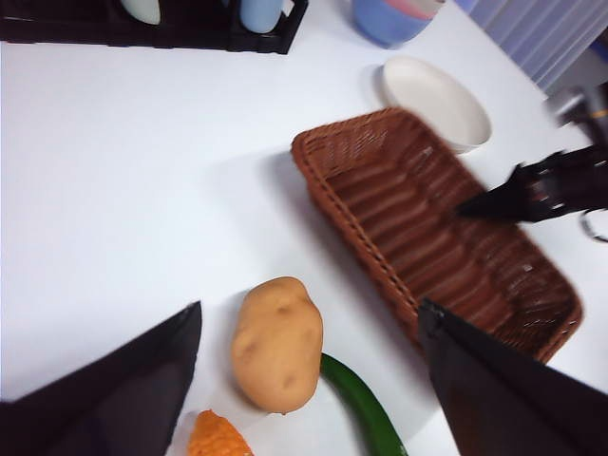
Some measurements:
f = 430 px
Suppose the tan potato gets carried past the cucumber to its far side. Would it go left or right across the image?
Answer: Right
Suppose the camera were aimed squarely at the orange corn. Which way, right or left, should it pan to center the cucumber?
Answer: Right
